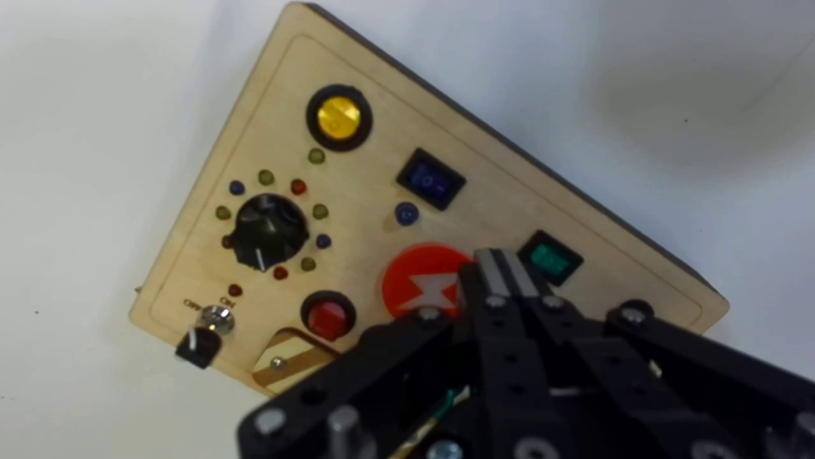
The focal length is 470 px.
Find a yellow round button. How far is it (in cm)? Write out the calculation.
Pixel: (339, 118)
Edge pixels: (339, 96), (339, 140)
Apparent size = 140 − 96 = 44 px
True size ≈ 1.4 cm
Depth = focal length × true size / apparent size = 470 × 1.4 / 44 = 15.0 cm
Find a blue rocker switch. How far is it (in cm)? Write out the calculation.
Pixel: (432, 180)
Edge pixels: (406, 163), (455, 196)
Apparent size = √((455 − 406)² + (196 − 163)²) = 59 px
True size ≈ 2.1 cm
Depth = focal length × true size / apparent size = 470 × 2.1 / 59 = 16.7 cm
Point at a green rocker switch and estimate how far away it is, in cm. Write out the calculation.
Pixel: (549, 258)
Edge pixels: (528, 242), (571, 273)
Apparent size = √((571 − 528)² + (273 − 242)²) = 53 px
True size ≈ 2.0 cm
Depth = focal length × true size / apparent size = 470 × 2.0 / 53 = 17.7 cm
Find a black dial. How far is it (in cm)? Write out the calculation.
Pixel: (270, 230)
Edge pixels: (250, 267), (286, 199)
Apparent size = √((286 − 250)² + (267 − 199)²) = 77 px
True size ≈ 2.8 cm
Depth = focal length × true size / apparent size = 470 × 2.8 / 77 = 17.1 cm
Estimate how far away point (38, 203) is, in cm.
21.0
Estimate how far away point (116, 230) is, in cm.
21.2
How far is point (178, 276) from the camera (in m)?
0.19
